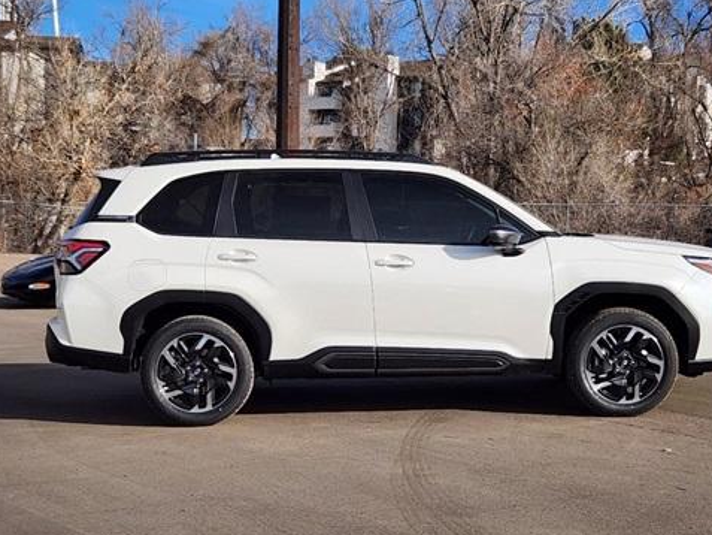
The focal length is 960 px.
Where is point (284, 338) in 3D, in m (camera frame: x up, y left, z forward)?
(-0.52, 0.52, 7.07)

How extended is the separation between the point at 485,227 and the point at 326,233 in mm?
1194

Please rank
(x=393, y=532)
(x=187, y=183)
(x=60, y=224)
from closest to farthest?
(x=393, y=532), (x=187, y=183), (x=60, y=224)

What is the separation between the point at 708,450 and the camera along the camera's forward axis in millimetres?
6349

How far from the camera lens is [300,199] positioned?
23.8ft

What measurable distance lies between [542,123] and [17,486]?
2459 centimetres

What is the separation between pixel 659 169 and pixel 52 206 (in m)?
20.6

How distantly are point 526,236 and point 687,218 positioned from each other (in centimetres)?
2084

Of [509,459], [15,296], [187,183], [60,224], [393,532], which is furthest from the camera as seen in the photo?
[60,224]

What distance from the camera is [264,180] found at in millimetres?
7290

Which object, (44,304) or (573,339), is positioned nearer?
(573,339)

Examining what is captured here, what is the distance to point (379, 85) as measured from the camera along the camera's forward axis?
4321 cm

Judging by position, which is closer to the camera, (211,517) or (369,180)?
(211,517)

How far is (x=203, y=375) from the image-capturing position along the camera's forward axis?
714 centimetres

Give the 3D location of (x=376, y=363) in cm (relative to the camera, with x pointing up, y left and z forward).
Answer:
(-71, -16, 710)

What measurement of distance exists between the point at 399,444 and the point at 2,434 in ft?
9.66

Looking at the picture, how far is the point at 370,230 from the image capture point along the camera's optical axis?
715 cm

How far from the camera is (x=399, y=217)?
722 cm

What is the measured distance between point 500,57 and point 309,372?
24.7 m

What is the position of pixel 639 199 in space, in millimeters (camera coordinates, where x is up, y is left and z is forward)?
(2016, -8409, 28186)

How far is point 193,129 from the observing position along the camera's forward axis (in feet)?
174

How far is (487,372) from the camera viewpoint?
23.5ft
